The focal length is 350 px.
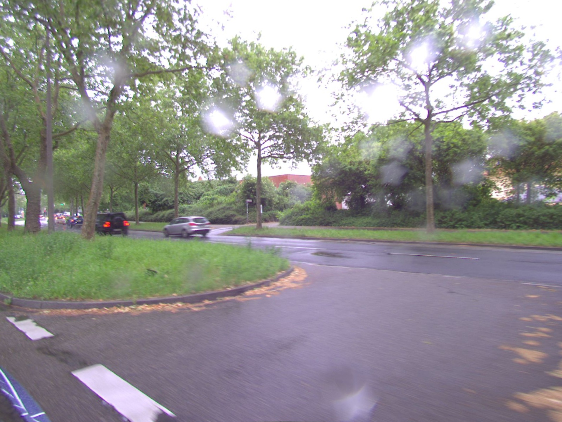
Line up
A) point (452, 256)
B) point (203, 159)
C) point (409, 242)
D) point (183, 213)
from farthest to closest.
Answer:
point (183, 213)
point (203, 159)
point (409, 242)
point (452, 256)

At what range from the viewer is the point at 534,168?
66.4 feet

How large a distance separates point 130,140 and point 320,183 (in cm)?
1734

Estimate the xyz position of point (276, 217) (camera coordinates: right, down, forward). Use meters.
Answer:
(-0.53, 0.74, 39.90)

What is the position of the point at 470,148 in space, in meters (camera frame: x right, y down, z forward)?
(12.01, -3.83, 21.93)

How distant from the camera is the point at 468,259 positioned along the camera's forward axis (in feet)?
36.6

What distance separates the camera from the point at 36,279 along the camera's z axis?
667 centimetres

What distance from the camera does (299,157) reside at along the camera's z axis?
27425 millimetres

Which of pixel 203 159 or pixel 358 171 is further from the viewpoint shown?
pixel 203 159

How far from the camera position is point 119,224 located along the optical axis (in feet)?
82.1

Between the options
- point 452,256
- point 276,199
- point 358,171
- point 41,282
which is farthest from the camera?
point 276,199

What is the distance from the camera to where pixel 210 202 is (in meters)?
46.5

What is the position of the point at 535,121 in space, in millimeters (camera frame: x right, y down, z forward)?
(17034, -5782, 23103)

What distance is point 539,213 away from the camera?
18.9 meters

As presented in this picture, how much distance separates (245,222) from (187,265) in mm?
28687

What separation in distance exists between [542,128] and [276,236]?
16.5m

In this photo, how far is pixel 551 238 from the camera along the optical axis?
1364 centimetres

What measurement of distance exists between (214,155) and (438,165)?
65.6ft

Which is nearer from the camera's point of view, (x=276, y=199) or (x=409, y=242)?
(x=409, y=242)

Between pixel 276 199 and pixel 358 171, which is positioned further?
pixel 276 199

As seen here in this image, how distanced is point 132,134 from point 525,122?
98.7 feet

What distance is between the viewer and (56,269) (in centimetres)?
749

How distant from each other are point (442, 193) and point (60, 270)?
21.9 m
